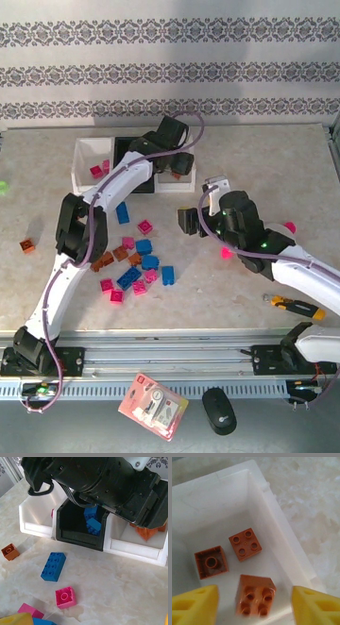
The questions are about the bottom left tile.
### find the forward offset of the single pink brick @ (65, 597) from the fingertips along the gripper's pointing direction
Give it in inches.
6.9 in.

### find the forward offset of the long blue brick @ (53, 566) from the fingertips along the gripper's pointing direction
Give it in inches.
9.3 in.

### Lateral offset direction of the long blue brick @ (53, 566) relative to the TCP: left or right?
Left.

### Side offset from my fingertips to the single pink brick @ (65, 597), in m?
0.060 m left.

